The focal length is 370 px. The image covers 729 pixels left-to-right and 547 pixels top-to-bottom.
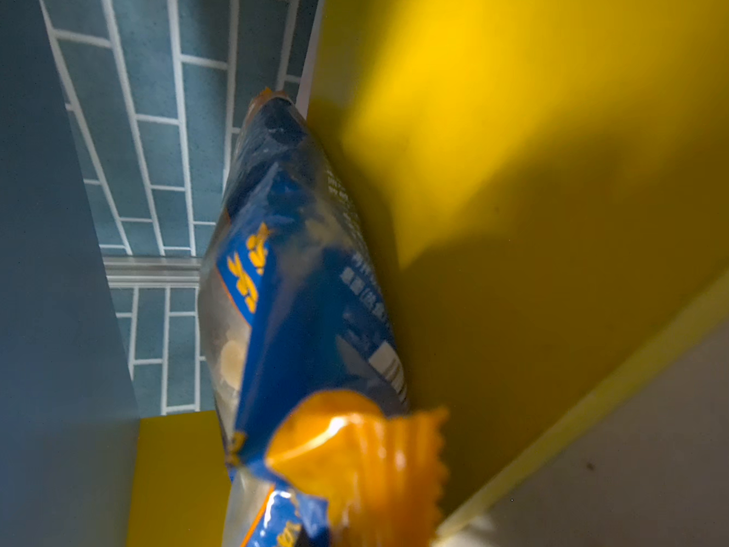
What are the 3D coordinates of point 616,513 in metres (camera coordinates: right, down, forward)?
(0.044, 0.040, 0.065)

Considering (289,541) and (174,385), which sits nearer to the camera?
(289,541)

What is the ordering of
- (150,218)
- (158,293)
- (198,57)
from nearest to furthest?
(198,57) → (150,218) → (158,293)

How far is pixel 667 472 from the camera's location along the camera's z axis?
0.191 ft

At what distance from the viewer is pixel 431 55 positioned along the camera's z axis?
0.092m

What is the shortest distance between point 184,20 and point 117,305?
1.260 ft

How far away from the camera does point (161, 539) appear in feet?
0.927

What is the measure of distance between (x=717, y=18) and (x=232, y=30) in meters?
0.322

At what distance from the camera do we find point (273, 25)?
300mm

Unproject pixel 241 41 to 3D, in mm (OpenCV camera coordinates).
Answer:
(-98, -171, 305)

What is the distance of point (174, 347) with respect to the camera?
1.696ft

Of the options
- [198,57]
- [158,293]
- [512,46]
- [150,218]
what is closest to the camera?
[512,46]

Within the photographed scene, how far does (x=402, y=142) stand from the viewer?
105 millimetres

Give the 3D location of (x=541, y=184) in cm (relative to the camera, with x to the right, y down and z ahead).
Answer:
(3.1, -1.4, 6.7)

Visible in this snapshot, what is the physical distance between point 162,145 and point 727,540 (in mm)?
436

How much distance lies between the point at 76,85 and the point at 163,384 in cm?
34.4

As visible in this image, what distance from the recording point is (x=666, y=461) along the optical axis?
58 mm

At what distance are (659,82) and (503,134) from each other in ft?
0.083

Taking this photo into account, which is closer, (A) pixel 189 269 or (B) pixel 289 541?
(B) pixel 289 541

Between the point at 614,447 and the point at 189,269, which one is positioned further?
the point at 189,269

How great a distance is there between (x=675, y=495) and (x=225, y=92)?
0.376 metres

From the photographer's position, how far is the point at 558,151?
0.064 meters

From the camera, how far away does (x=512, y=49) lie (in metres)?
0.072
